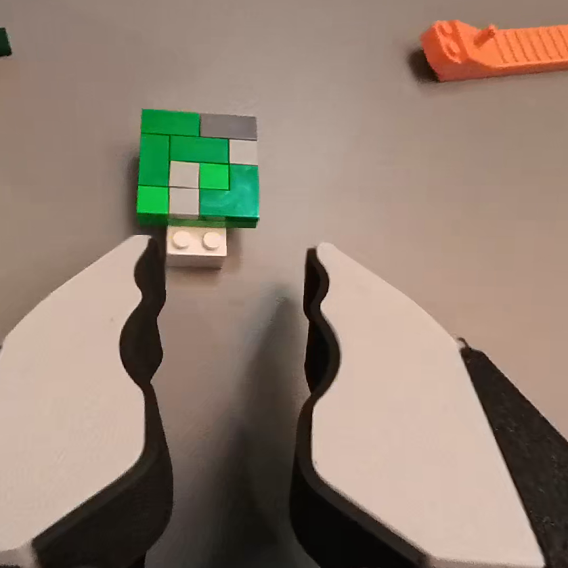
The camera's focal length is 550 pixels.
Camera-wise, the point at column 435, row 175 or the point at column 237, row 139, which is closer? It looks like the point at column 237, row 139 is nearer.
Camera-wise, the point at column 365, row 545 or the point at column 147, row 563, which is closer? It looks like the point at column 365, row 545 is nearer.
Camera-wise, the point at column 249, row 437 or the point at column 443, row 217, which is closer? It looks like the point at column 249, row 437 is nearer.
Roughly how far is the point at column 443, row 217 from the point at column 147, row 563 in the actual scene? About 0.13 m, straight-line.
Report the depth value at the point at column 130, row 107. Depth: 0.16 m.
